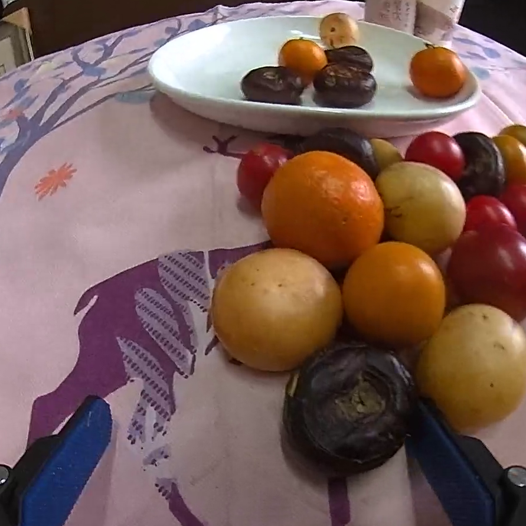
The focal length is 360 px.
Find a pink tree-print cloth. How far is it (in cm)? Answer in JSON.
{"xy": [41, 263], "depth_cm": 16.2}
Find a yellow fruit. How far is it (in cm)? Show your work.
Location: (277, 303)
Opposite edges: (223, 345), (327, 270)
Apparent size = sqrt((327 - 223)^2 + (345 - 270)^2) = 128 px
Real size ≈ 4.2 cm
Depth = focal length * real size / apparent size = 360 * 4.2 / 128 = 11.8 cm
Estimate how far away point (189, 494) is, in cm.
10.4
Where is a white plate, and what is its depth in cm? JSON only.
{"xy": [198, 68], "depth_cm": 25.8}
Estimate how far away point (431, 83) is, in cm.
21.3
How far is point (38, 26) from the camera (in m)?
0.71
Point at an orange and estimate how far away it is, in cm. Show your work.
Location: (322, 207)
Opposite edges: (268, 184), (382, 231)
Apparent size = sqrt((382 - 268)^2 + (231 - 184)^2) = 123 px
Real size ≈ 4.4 cm
Depth = focal length * real size / apparent size = 360 * 4.4 / 123 = 12.9 cm
